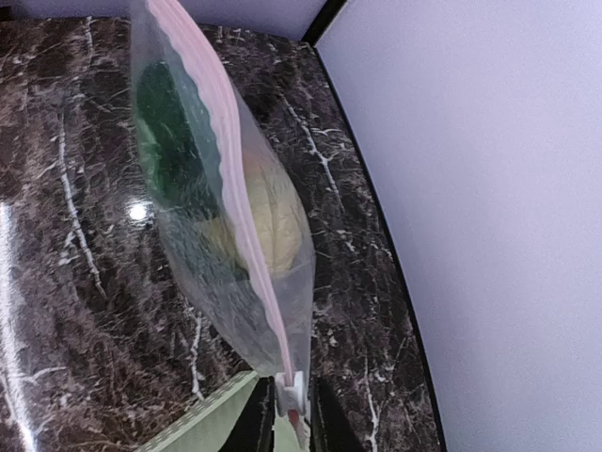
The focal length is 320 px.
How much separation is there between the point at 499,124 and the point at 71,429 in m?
0.681

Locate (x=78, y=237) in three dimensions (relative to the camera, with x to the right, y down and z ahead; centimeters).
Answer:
(-26.1, 1.4, 33.4)

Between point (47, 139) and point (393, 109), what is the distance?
583 millimetres

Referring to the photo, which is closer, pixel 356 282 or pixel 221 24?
pixel 356 282

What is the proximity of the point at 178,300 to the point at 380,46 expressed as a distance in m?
0.587

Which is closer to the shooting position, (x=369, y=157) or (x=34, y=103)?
(x=34, y=103)

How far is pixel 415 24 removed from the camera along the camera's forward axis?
48.6cm

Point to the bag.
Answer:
(216,226)

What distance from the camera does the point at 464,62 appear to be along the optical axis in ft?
1.385

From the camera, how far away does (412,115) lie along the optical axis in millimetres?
527

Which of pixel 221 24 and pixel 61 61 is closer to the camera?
pixel 61 61

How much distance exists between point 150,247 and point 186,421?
0.692ft

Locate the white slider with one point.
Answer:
(293,390)

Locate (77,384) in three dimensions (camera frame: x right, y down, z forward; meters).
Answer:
(-0.239, 0.175, 0.273)

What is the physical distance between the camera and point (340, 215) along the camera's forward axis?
53.5 centimetres

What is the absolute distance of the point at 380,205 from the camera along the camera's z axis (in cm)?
61.3

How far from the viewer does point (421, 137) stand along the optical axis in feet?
1.700

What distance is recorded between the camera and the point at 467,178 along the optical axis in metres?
0.452

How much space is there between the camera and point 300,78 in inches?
24.86
